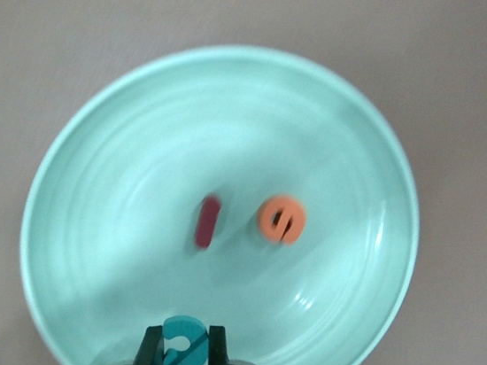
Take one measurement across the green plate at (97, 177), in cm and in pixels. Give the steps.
Real size ≈ 19.3 cm
Opposite edges: (23, 212), (418, 220)
Size in the image = √((418 − 23)² + (220 − 212)²) = 395 px
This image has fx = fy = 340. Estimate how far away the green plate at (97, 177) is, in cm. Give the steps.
Distance from the camera = focal length × real size ÷ size in the image = 340 × 19.3 ÷ 395 = 16.6 cm
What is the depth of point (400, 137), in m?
0.194
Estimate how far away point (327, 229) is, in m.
0.190
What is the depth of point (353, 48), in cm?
17.9
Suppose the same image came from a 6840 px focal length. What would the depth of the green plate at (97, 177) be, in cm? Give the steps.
Distance from the camera = focal length × real size ÷ size in the image = 6840 × 19.3 ÷ 395 = 334.2 cm
